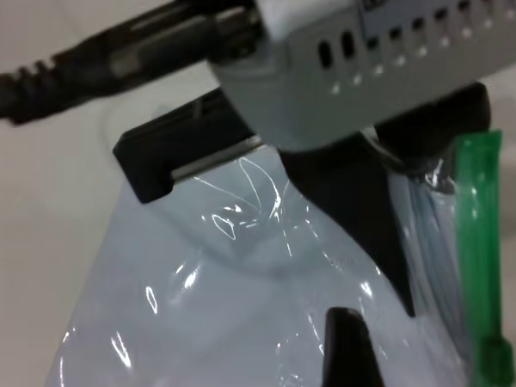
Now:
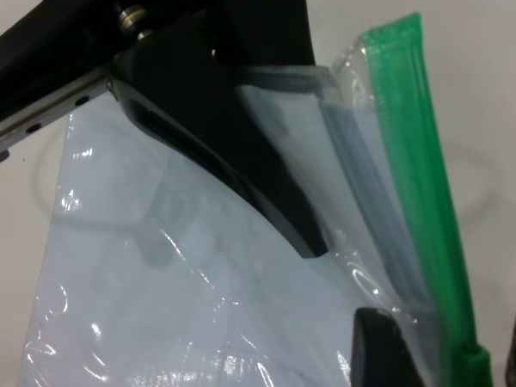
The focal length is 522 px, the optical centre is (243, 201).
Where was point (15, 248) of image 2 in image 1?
[84, 172]
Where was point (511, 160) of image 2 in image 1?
out of view
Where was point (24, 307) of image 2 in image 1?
[92, 235]
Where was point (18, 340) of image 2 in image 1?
[85, 269]
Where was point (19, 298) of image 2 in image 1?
[87, 225]
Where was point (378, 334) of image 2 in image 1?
on the gripper
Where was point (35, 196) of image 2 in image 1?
[106, 118]
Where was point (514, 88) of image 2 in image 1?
out of view
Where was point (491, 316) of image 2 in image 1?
out of view
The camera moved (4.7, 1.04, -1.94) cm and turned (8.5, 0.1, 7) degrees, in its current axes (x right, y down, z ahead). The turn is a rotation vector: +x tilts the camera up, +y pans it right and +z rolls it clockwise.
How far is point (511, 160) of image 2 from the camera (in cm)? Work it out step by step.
Same point in image 1: out of view, so can't triangulate
Estimated depth ~ 25.6 cm
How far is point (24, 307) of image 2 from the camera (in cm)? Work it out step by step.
Same point in image 1: (92, 235)
Lens distortion: small
Without the rotation = (92, 235) rotated by (-8.5, -0.1, -7) degrees = (98, 333)
Shift in x = 98 - 24 = 74 px
Pixels from centre = 98 - 243 = -145 px
Depth = (focal length * move right - pixels from centre * move ahead) / shift = (522 * 4.7 - (-145) * (-1.94)) / 74 = (2453.4 - 281.3) / 74 = 2172.1 / 74 = 29.4 cm
